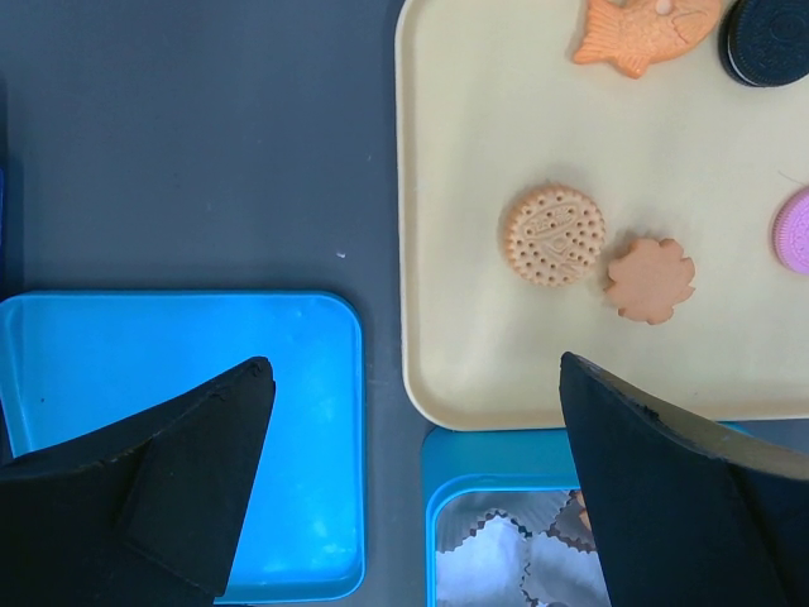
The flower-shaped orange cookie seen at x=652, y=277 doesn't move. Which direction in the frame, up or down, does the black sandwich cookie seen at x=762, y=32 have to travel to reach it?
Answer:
down
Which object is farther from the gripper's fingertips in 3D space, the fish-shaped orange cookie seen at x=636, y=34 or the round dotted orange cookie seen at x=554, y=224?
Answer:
the fish-shaped orange cookie
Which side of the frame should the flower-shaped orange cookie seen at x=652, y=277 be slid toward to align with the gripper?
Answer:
left
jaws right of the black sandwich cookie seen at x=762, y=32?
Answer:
no
